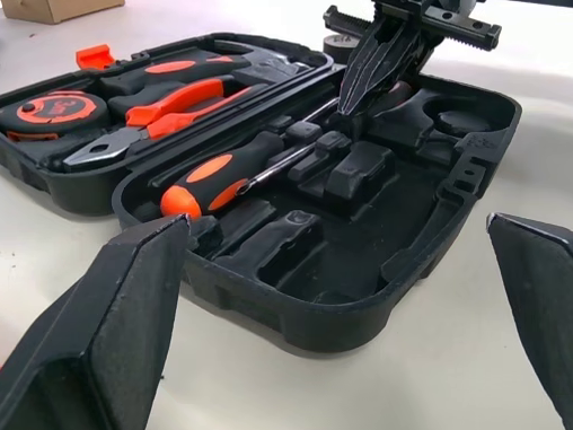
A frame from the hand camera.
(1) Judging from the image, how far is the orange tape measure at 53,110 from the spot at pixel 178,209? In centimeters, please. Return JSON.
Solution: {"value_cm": 12.9}
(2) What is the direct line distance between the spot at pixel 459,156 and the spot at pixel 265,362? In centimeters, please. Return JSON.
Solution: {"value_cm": 15.9}
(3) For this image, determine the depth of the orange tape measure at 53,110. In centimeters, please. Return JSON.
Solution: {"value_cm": 26.9}
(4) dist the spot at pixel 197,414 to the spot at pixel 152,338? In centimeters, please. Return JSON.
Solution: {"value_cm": 7.5}
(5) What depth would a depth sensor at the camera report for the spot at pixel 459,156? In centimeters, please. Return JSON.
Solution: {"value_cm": 24.4}
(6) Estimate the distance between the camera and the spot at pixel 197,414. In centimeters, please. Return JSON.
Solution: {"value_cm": 14.2}
